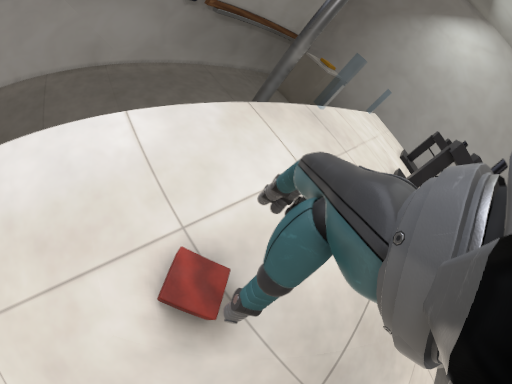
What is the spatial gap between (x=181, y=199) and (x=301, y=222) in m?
0.21

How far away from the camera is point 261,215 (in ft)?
1.06

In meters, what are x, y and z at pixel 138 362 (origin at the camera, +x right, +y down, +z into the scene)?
(-0.115, 0.167, 0.137)

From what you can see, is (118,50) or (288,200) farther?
(118,50)

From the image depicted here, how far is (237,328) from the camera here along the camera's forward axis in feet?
0.69

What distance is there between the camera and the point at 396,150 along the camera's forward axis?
52.98 inches

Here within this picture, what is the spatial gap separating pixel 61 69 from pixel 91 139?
2.00 m

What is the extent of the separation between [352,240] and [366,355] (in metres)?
0.39

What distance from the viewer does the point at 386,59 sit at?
7.418 feet

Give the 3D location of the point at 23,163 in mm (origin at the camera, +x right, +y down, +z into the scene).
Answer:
(-303, -37, 154)

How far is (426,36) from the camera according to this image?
1697mm

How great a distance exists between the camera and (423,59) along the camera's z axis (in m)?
1.89

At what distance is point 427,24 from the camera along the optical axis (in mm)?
1593

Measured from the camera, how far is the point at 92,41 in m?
1.11

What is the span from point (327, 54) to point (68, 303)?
382.6cm

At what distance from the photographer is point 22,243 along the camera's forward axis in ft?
0.40

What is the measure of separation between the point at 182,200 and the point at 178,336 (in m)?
0.17

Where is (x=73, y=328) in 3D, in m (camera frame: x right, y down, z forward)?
(-0.176, 0.132, 0.119)

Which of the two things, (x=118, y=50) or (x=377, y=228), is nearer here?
(x=377, y=228)

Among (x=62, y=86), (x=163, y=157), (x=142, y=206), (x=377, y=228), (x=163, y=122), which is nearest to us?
(x=377, y=228)

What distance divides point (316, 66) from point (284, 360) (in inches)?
116.85

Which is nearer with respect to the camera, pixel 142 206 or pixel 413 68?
pixel 142 206

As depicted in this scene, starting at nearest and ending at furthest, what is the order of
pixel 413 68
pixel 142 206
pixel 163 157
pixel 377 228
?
pixel 377 228
pixel 142 206
pixel 163 157
pixel 413 68
